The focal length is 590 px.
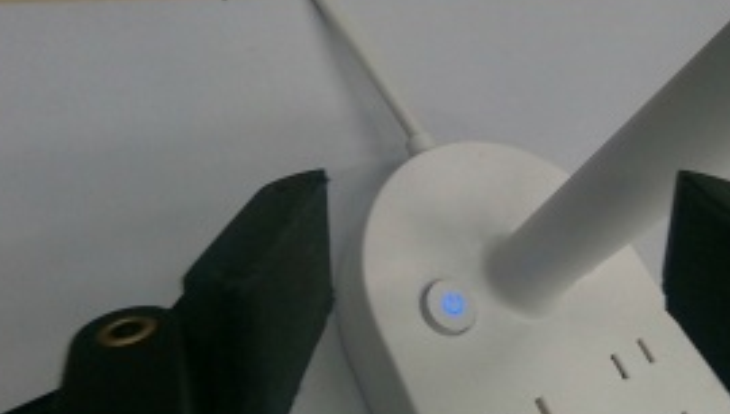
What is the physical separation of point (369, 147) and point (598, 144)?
11.4 cm

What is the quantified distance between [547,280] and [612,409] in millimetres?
43

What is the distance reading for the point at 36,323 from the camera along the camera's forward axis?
167 mm

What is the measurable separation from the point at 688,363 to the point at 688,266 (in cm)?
11.2

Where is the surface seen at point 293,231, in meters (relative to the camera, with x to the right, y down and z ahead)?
(-0.010, 0.003, 0.086)

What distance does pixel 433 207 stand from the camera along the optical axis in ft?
0.589

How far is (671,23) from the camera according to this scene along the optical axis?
13.16 inches

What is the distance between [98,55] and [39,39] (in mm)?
18

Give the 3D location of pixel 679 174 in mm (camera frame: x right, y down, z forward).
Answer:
(57, -6, 100)

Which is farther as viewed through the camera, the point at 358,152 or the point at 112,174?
the point at 358,152

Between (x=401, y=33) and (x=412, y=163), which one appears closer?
(x=412, y=163)

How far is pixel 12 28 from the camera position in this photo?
207mm

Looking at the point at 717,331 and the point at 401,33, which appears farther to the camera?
the point at 401,33

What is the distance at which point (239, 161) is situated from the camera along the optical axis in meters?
0.206

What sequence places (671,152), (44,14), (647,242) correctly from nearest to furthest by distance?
(671,152), (44,14), (647,242)

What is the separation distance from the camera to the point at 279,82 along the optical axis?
8.93 inches

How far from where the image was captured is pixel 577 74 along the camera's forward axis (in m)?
0.283

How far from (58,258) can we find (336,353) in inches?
3.23

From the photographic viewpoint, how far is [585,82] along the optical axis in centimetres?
28.2

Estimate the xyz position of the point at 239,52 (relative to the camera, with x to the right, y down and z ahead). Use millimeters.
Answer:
(-47, -59, 229)

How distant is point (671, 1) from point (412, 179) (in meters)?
0.275

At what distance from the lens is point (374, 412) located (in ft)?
0.565

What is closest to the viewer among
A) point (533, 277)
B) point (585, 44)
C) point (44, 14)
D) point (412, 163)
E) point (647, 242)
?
point (533, 277)
